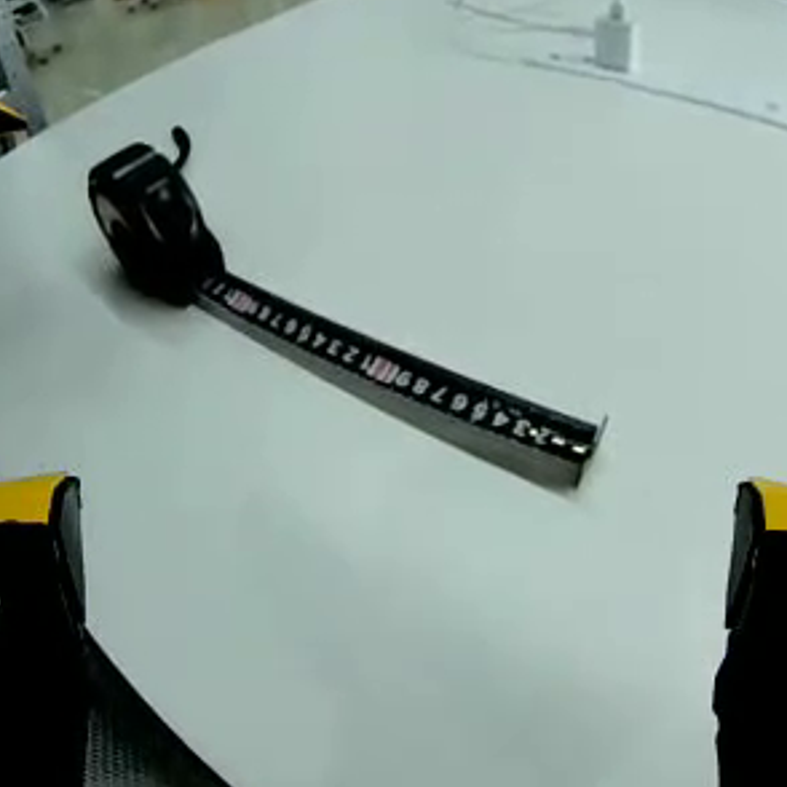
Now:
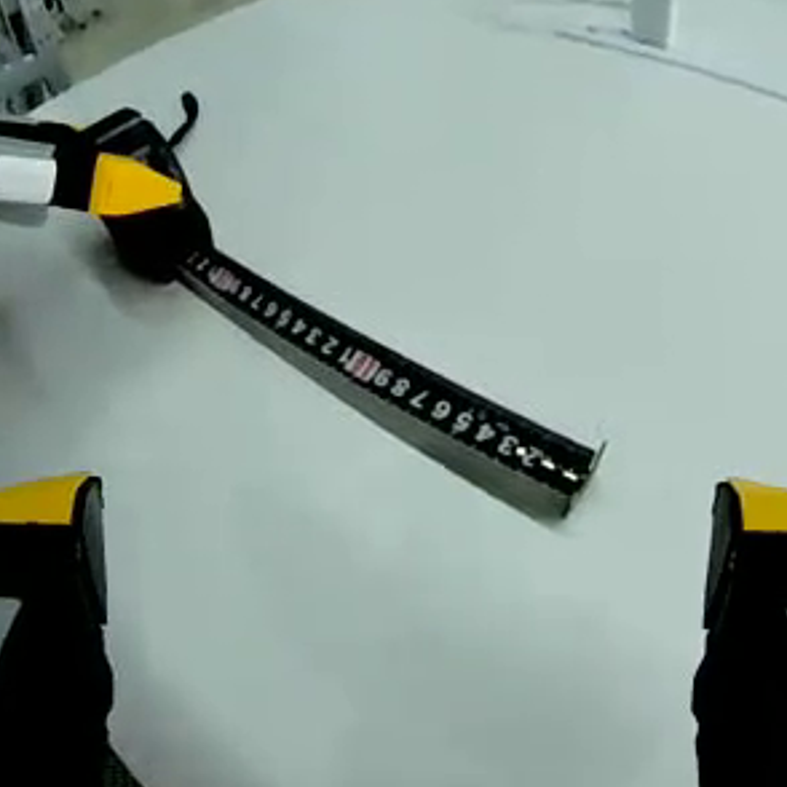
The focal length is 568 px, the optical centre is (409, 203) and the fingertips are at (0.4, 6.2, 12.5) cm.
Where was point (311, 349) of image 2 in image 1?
[333, 358]
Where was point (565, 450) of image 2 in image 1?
[571, 428]
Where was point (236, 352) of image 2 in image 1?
[255, 364]
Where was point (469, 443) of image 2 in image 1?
[487, 428]
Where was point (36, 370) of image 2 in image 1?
[55, 390]
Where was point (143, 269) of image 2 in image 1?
[161, 294]
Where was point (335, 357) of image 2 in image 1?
[357, 364]
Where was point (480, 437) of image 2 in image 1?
[496, 423]
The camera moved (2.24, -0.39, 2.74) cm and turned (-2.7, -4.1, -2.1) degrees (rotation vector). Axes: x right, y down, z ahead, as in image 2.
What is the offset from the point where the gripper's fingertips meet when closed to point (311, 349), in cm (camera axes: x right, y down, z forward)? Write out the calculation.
Match in image 1: (333, 358)
Lens distortion: small
Corrected for the turn = (333, 358) rotated by (2.7, 4.1, 2.1) degrees = (370, 326)
Parallax in x = 370 - 311 = 59 px
Pixels from centre = 370 - 409 = -39 px
Depth = (focal length * move right - pixels from centre * move ahead) / parallax = (568 * 2.24 - (-39) * 2.74) / 59 = (1272.32 - (-106.86)) / 59 = 1379.18 / 59 = 23.4 cm
Right of the camera ~ -4.2 cm
Down from the camera ~ 6.2 cm
From the fingertips = (right, down, depth) - fingertips = (-4.2, 6.2, 23.4) - (0.4, 6.2, 12.5) = (-4.6, 0.0, 10.9) cm
Is that point where the fingertips would close? no
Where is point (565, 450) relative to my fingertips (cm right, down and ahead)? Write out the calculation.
Match in image 1: (571, 428)
Lens distortion: significant, but it mostly cancels in the depth
Corrected for the turn = (571, 428) rotated by (2.7, 4.1, 2.1) degrees = (605, 409)
Parallax in y = 409 - 450 = -41 px
Pixels from centre = 409 - 203 = 206 px
Depth = (focal length * move down - pixels from centre * move ahead) / parallax = (568 * (-0.39) - 206 * 2.74) / (-41) = (-221.52 - 564.44) / (-41) = -785.96 / (-41) = 19.2 cm
Right of the camera ~ 5.8 cm
Down from the camera ~ 9.2 cm
From the fingertips = (right, down, depth) - fingertips = (5.8, 9.2, 19.2) - (0.4, 6.2, 12.5) = (5.4, 3.0, 6.7) cm
Is that point where the fingertips would close? no
